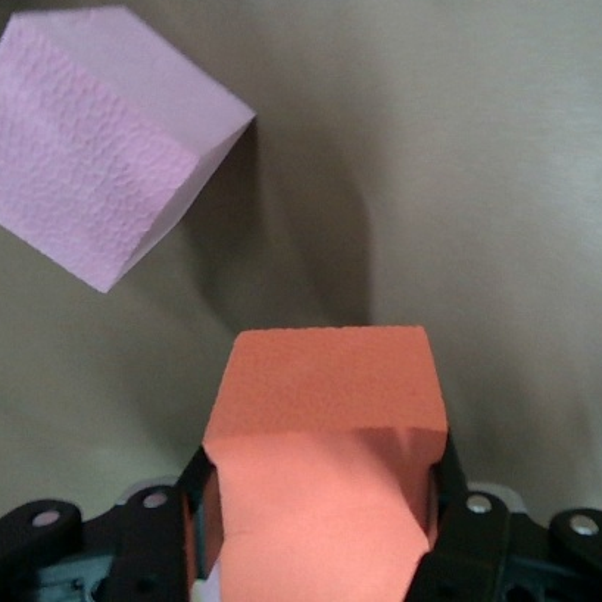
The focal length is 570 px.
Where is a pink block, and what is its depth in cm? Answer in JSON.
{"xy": [91, 146], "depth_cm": 15.9}
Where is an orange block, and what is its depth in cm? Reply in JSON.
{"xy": [326, 381], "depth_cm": 14.4}
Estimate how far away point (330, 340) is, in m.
0.164
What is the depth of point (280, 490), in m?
0.129
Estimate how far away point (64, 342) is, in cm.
26.4
